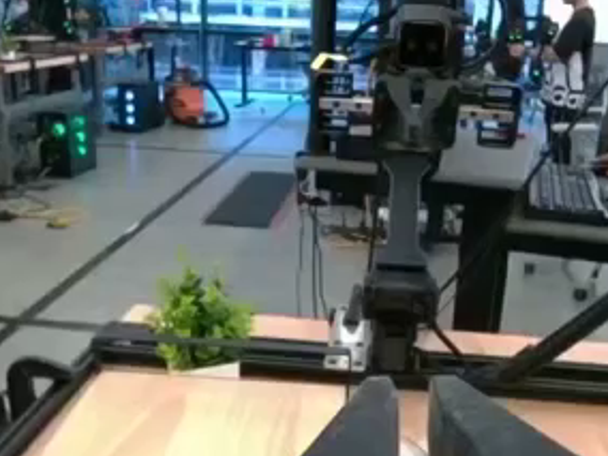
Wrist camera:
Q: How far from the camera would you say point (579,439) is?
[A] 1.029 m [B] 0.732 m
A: B
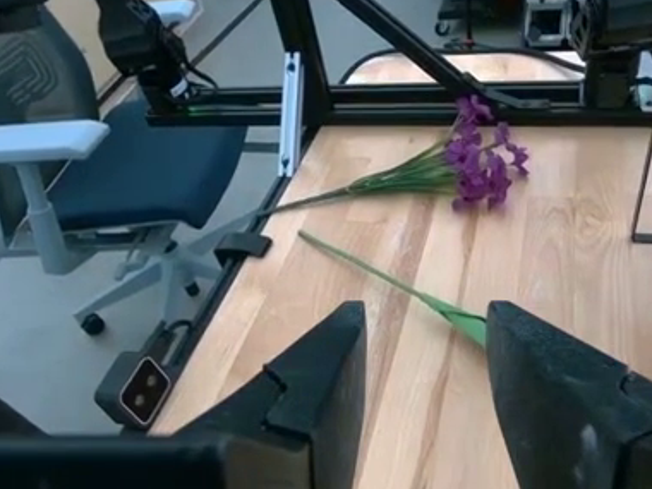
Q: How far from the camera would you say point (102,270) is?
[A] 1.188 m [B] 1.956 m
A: B
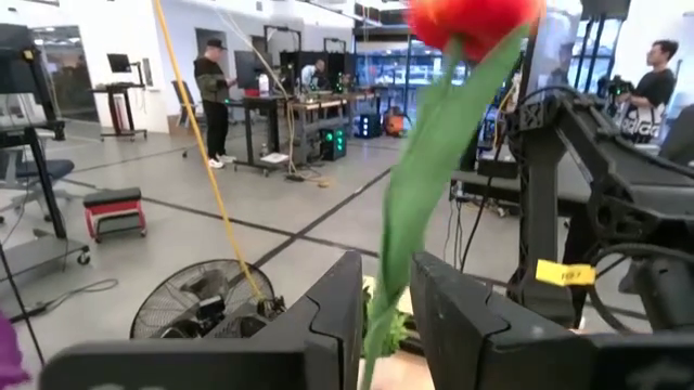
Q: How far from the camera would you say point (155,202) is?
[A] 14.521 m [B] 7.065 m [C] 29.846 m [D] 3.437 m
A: D
